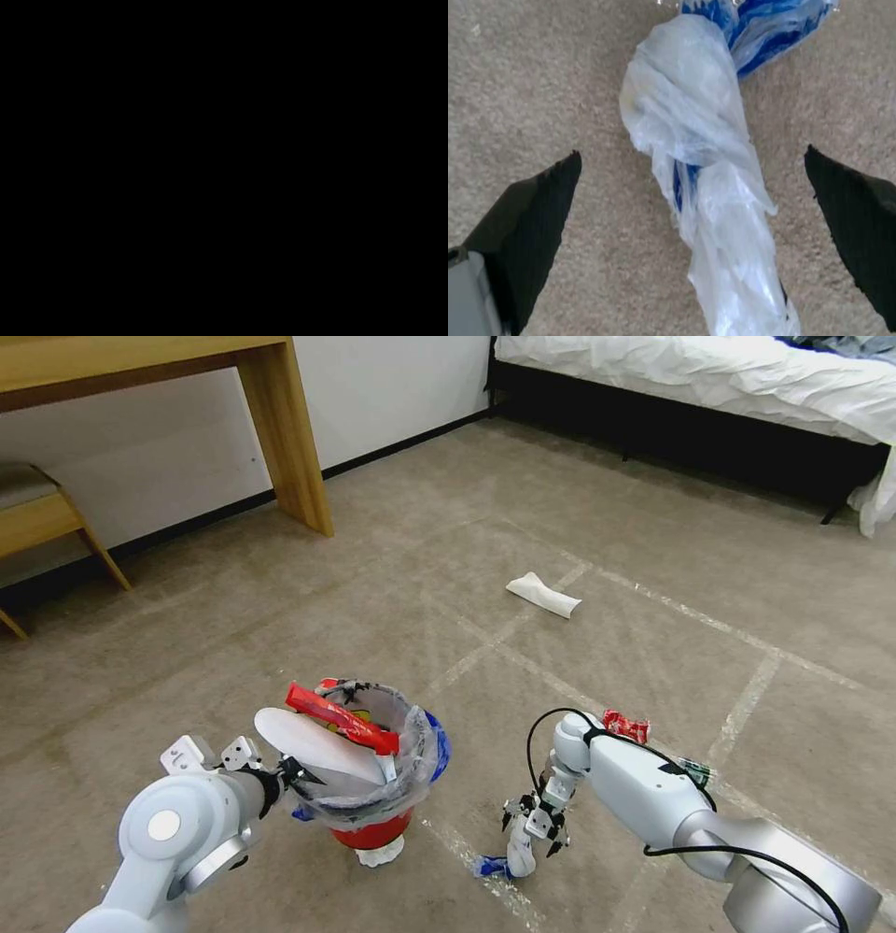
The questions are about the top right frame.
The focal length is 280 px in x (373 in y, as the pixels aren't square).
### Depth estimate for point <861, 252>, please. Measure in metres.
0.093 metres

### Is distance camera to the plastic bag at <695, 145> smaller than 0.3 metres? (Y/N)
Y

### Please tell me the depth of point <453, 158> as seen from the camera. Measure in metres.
0.161 metres

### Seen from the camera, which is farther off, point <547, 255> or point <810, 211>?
Point <810, 211>

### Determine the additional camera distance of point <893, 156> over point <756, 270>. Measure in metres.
0.061 metres

